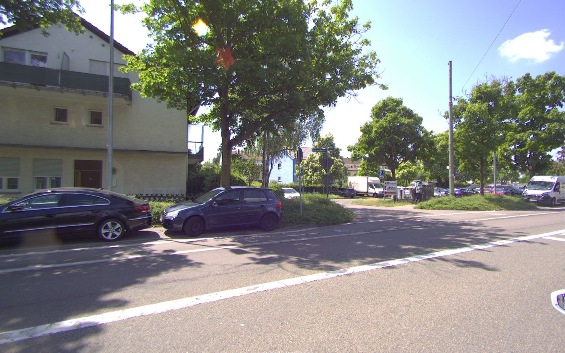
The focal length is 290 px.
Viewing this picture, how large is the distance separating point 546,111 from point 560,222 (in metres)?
20.4

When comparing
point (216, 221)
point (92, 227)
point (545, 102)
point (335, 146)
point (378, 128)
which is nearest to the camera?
point (92, 227)

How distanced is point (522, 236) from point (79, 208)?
12.0 m

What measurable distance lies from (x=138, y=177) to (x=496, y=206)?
23578 millimetres

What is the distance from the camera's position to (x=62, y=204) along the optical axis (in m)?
7.46

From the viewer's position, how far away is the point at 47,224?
7.25 m

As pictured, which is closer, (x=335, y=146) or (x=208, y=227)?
(x=208, y=227)

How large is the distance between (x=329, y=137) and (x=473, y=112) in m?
25.9

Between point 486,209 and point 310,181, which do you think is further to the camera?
point 310,181

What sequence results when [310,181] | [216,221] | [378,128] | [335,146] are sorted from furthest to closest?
1. [310,181]
2. [335,146]
3. [378,128]
4. [216,221]

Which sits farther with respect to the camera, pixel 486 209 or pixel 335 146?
pixel 335 146

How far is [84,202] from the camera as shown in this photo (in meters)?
7.76

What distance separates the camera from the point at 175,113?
1781 cm

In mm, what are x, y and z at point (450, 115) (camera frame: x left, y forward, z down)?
(-14344, 24969, -5238)

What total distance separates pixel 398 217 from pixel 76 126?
17.4m

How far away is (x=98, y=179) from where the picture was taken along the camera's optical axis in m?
16.2

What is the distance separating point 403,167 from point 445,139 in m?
34.4

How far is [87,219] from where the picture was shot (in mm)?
7724

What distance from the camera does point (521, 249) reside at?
648cm

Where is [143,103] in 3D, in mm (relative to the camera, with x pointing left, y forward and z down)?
(8365, 17123, -4291)

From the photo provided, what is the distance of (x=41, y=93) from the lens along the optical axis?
15.2m

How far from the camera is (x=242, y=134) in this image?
1279 cm

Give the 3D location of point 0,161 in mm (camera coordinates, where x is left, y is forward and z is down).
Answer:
(14373, 14655, -856)
